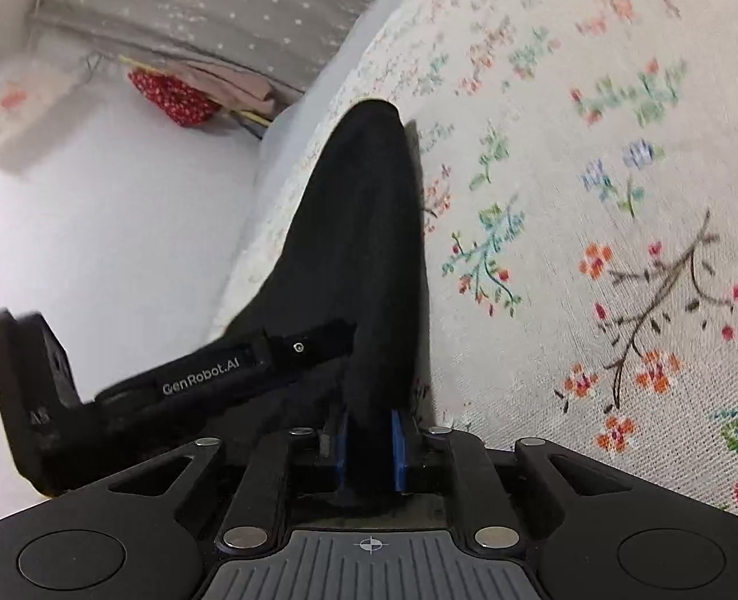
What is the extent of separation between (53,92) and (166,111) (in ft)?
2.370

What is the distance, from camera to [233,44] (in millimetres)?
2058

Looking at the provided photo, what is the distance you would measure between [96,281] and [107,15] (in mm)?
1760

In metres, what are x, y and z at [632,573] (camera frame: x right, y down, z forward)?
(0.036, 0.037, 0.042)

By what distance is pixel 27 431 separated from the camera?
0.420 feet

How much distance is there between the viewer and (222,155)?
7.539 ft

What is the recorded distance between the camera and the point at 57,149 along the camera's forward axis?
66.01 inches

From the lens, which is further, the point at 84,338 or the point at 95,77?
the point at 95,77

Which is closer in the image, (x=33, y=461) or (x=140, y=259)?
(x=33, y=461)

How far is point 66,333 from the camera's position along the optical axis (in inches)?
52.72

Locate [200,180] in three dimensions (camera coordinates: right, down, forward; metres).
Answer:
(-0.892, -0.636, 2.105)

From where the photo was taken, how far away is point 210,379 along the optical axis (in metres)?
0.167

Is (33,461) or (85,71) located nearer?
(33,461)

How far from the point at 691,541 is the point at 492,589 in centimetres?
3.4

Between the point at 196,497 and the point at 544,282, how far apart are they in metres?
0.118

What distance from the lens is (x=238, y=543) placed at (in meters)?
0.054

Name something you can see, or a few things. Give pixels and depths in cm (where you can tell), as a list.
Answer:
- black pants (365, 255)
- white wall (56, 232): 149.5 cm

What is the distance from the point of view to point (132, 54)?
2.019 m
